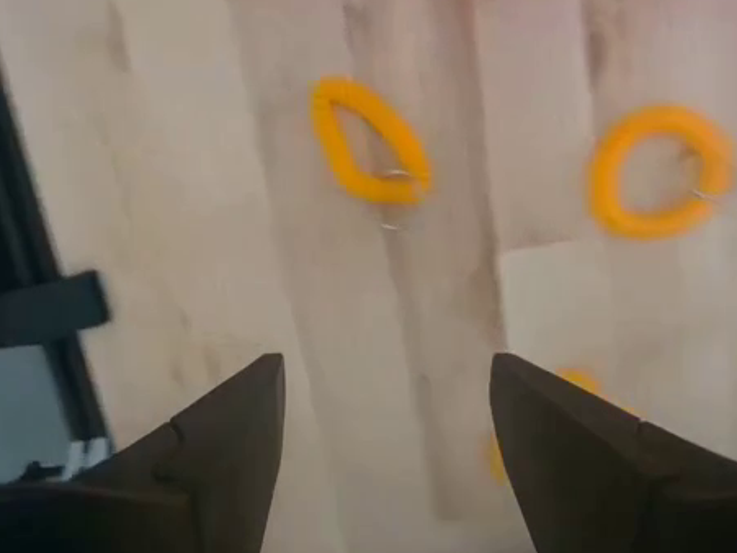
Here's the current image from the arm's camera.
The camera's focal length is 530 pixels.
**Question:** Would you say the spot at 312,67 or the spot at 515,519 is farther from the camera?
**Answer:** the spot at 515,519

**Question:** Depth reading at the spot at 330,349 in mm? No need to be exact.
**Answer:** roughly 243 mm

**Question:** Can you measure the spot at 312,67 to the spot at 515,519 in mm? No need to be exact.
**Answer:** roughly 228 mm

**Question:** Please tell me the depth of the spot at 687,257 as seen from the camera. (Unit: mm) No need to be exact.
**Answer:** roughly 233 mm

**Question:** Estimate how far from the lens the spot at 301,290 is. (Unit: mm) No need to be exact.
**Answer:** roughly 237 mm

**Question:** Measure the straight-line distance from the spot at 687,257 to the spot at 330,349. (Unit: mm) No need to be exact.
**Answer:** roughly 159 mm

